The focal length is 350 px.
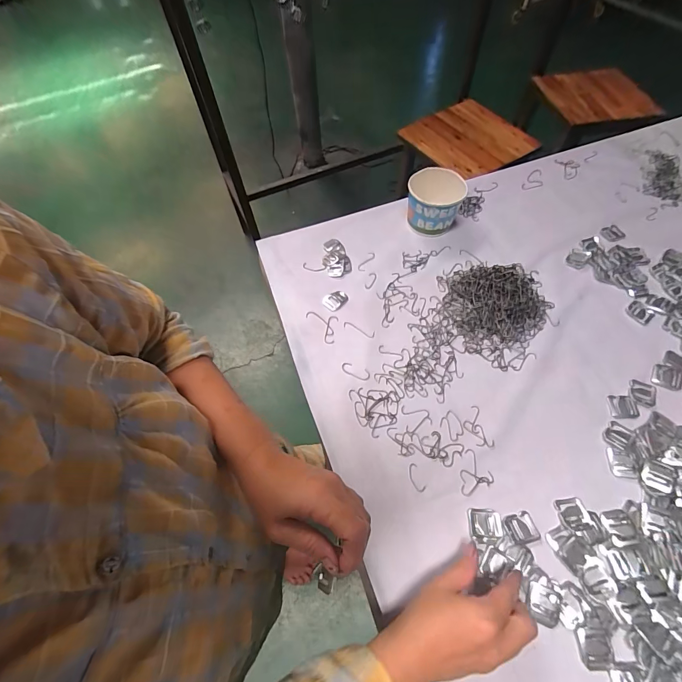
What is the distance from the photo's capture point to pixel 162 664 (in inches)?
7.67

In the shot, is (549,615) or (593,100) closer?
(549,615)

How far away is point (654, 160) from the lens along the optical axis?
0.675 meters

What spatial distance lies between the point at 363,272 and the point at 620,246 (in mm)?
422

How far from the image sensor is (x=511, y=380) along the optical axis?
18.92 inches

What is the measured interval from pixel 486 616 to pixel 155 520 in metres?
0.274

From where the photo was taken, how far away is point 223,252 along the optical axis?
2125 millimetres

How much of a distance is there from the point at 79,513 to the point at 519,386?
19.01 inches

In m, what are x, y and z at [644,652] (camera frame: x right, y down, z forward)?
(0.293, 0.302, 0.335)

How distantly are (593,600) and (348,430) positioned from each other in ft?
1.006

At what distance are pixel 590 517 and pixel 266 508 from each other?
0.368 m

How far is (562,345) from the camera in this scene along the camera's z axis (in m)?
0.503

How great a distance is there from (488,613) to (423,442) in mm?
184

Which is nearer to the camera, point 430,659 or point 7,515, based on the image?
point 7,515

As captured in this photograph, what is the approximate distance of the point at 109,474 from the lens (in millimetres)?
202

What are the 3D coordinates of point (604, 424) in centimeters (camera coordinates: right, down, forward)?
(33.8, 10.7, 44.5)

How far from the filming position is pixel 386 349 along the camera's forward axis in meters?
0.506

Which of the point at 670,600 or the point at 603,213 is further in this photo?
the point at 603,213

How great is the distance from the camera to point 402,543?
38.4cm

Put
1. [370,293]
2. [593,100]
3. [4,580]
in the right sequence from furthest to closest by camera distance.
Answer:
[593,100] > [370,293] > [4,580]

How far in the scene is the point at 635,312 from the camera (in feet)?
1.703

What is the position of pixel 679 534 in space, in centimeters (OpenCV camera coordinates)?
(36.3, 20.7, 37.2)

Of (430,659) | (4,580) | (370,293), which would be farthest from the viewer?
(370,293)
